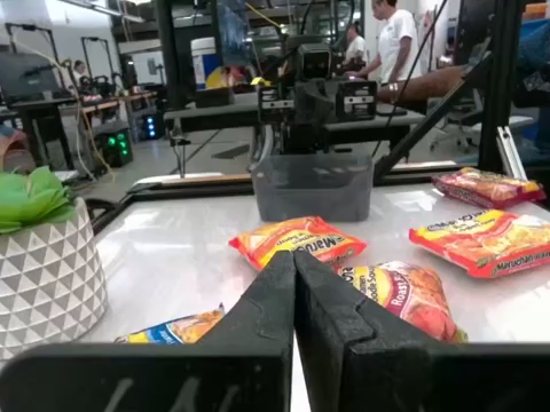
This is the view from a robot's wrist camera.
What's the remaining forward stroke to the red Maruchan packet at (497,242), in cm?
Something like 28.0 centimeters.
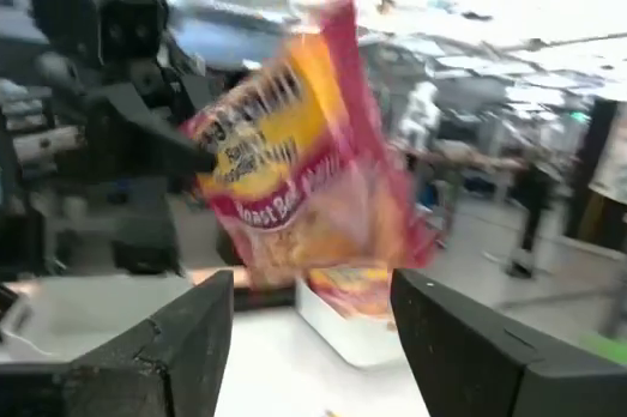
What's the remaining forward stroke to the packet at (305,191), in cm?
Something like 9.3 centimeters.
